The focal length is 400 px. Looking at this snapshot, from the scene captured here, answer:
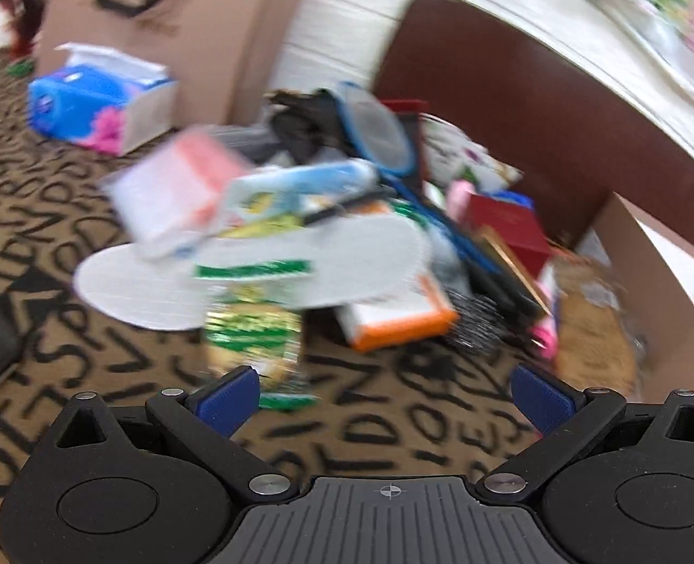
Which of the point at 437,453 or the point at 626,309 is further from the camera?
the point at 626,309

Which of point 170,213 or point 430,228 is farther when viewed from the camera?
point 430,228

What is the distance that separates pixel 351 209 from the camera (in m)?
0.25

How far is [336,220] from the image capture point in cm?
24.3

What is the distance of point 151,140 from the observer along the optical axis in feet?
1.16

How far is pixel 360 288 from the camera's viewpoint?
0.721 ft

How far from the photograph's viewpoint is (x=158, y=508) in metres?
0.05

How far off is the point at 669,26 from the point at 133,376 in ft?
2.10

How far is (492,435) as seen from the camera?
9.03 inches

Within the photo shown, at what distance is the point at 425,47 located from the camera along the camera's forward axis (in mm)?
393

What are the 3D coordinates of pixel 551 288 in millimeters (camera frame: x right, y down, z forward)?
(183, 7, 327)

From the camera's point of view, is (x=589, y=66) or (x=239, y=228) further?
(x=589, y=66)

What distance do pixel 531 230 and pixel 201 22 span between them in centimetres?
37.0

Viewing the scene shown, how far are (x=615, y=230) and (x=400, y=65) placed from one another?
1.071ft

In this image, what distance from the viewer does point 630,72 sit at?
363 millimetres

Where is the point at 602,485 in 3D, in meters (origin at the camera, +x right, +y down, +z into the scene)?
(0.042, 0.035, 0.051)

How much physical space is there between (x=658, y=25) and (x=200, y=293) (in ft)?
1.88

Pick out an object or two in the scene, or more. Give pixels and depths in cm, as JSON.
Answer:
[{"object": "red box", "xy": [511, 224], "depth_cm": 31.5}, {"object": "brown paper bag", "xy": [167, 10], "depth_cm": 30.5}, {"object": "green-gold snack packet", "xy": [253, 331], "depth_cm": 19.8}, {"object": "brown cardboard box", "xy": [693, 314], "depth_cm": 24.4}, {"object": "orange-edged box", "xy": [404, 322], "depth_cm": 22.1}, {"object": "blue racket", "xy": [377, 140], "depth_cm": 30.4}]
